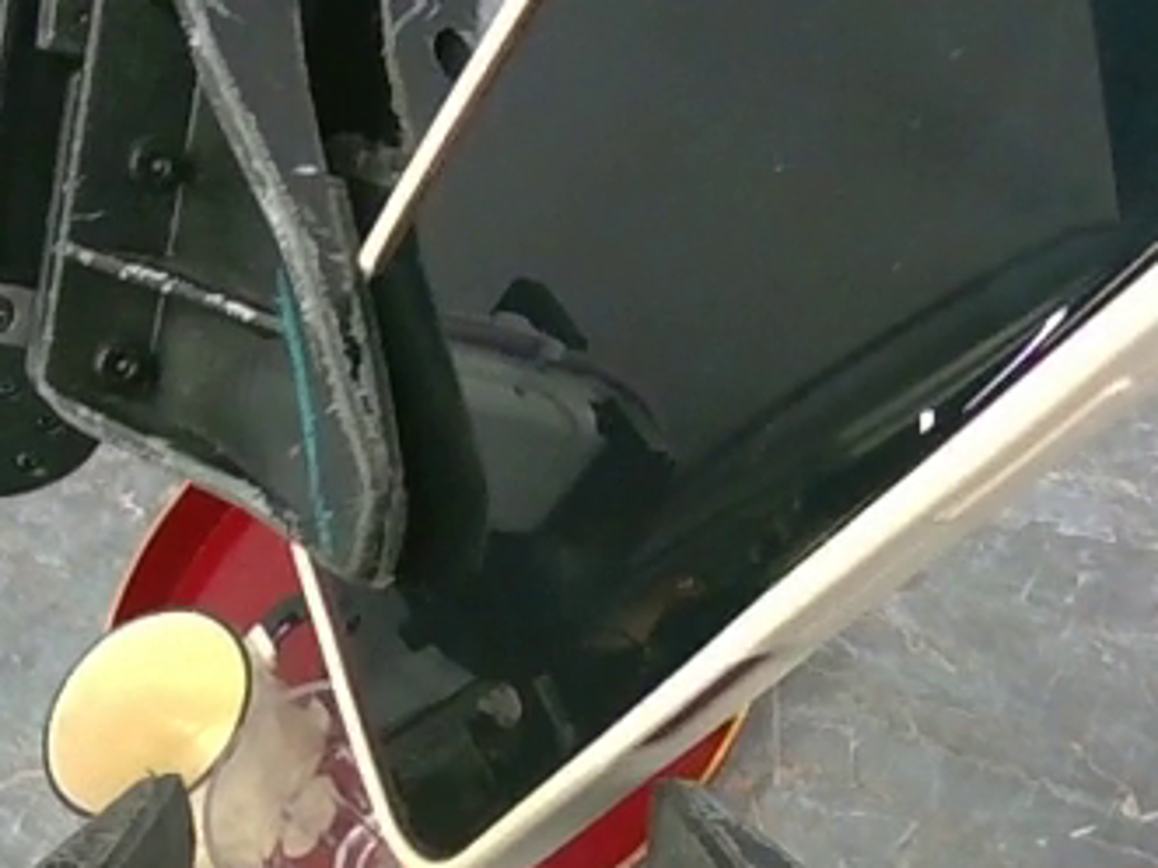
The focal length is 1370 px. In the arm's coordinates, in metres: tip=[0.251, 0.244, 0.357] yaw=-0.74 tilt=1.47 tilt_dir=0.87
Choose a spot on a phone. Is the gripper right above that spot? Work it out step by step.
Phone: at (890, 113)
Going straight down, the gripper lands at: (450, 847)
Gap right in the image: about 0.060 m
Gap up in the image: about 0.025 m
Image right, in the arm's axes = (cos(yaw), sin(yaw)) = (cos(-0.74), sin(-0.74)) = (0.738, -0.674)
Image up, in the arm's axes = (-sin(yaw), cos(yaw)) = (0.674, 0.738)
Move = gap right * image right + gap up * image up = 0.060 * (0.738, -0.674) + 0.025 * (0.674, 0.738) = (0.061, -0.022) m
New position = tip + move = (0.251, 0.244) + (0.061, -0.022) = (0.312, 0.222) m
Length of the move = sqrt(0.061^2 + (-0.022)^2) = 0.065 m
Lined up (within 0.02 m)? 0.065 >= 0.02, so no
